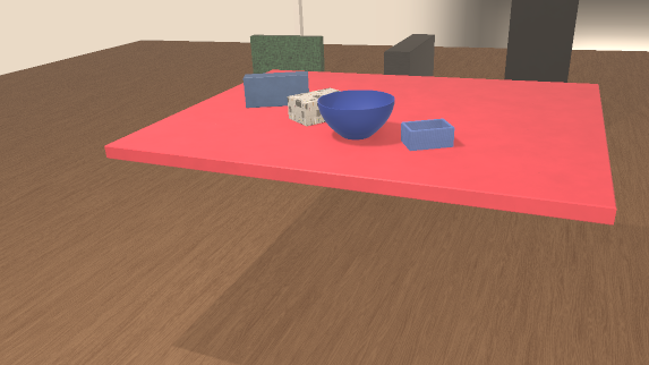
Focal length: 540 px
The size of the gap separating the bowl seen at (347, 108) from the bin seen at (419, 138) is 29 millimeters.
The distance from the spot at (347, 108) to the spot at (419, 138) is 220 millimeters.
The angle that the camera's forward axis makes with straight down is 66°.
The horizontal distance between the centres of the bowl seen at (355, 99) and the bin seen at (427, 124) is 155 millimeters.
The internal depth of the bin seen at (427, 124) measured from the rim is 35 millimeters.
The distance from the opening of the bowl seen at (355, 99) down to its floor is 75 millimeters.
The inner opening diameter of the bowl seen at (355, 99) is 156 millimeters.
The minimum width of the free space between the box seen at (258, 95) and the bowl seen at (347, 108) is 198 millimeters.
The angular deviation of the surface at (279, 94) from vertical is 0°.
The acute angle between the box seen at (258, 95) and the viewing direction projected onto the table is 89°.
